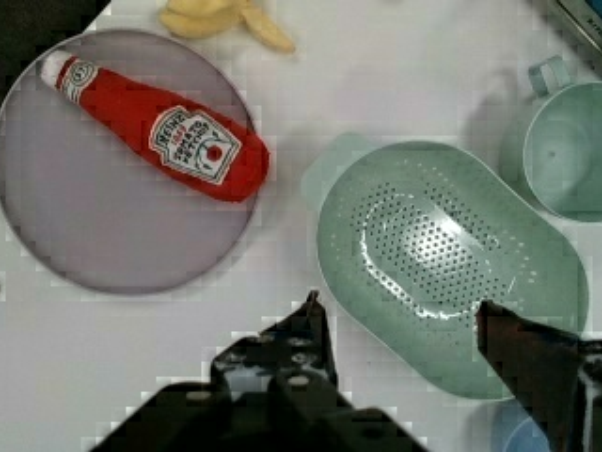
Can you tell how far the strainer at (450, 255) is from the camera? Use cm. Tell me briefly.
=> The strainer at (450, 255) sits 53.8 centimeters from the camera.
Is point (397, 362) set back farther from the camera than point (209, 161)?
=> yes
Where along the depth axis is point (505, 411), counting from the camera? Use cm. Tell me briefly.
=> Measured from the camera, point (505, 411) is 56.4 centimeters away.
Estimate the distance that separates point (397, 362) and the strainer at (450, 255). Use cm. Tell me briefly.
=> Measured in 3D, the distance from point (397, 362) to the strainer at (450, 255) is 11.7 centimeters.
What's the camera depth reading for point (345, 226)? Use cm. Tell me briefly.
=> Point (345, 226) sits 53.1 centimeters from the camera.
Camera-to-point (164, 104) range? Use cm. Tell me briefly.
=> Seen from the camera, point (164, 104) lies at a depth of 49.4 centimeters.
